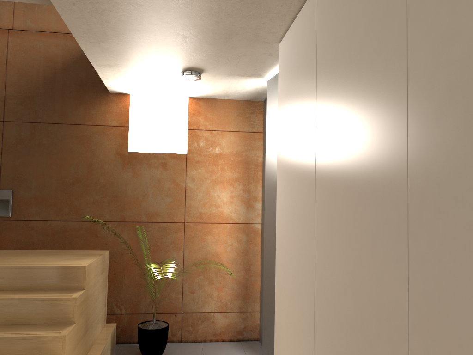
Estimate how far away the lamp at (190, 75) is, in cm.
351.6
